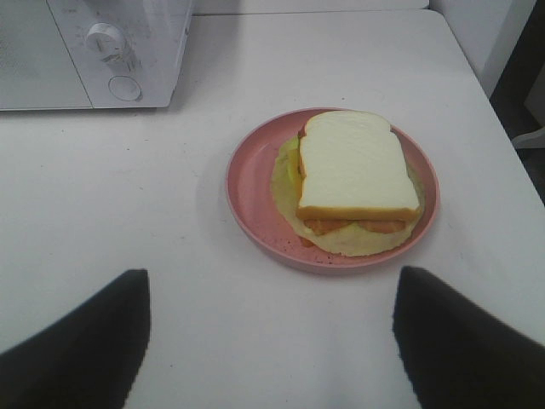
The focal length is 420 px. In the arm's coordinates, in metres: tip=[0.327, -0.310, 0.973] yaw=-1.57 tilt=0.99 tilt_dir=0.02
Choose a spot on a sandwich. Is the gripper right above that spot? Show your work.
Sandwich: at (354, 170)
Spot straight below the gripper: below the image
Gap right in the image ≈ 0.078 m
Gap up in the image ≈ 0.201 m
Image right, in the arm's axes = (cos(yaw), sin(yaw)) = (cos(-1.57), sin(-1.57)) = (0.001, -1.000)
Image up, in the arm's axes = (-sin(yaw), cos(yaw)) = (1.000, 0.001)
Move = gap right × image right + gap up × image up = 0.078 × (0.001, -1.000) + 0.201 × (1.000, 0.001) = (0.201, -0.078) m
Goal = tip + move = (0.327, -0.310) + (0.201, -0.078) = (0.528, -0.388) m
Length of the move = √(0.201² + (-0.078)²) = 0.216 m
Lined up (within 0.02 m)? 0.216 ≥ 0.02, so no
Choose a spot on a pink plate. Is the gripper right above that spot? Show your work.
Pink plate: at (255, 200)
Spot straight below the gripper: below the image
Gap right in the image ≈ -0.016 m
Gap up in the image ≈ 0.202 m
Image right, in the arm's axes = (cos(yaw), sin(yaw)) = (cos(-1.57), sin(-1.57)) = (0.001, -1.000)
Image up, in the arm's axes = (-sin(yaw), cos(yaw)) = (1.000, 0.001)
Move = gap right × image right + gap up × image up = -0.016 × (0.001, -1.000) + 0.202 × (1.000, 0.001) = (0.202, 0.016) m
Goal = tip + move = (0.327, -0.310) + (0.202, 0.016) = (0.529, -0.294) m
Length of the move = √(0.202² + 0.016²) = 0.203 m
Lined up (within 0.02 m)? 0.203 ≥ 0.02, so no
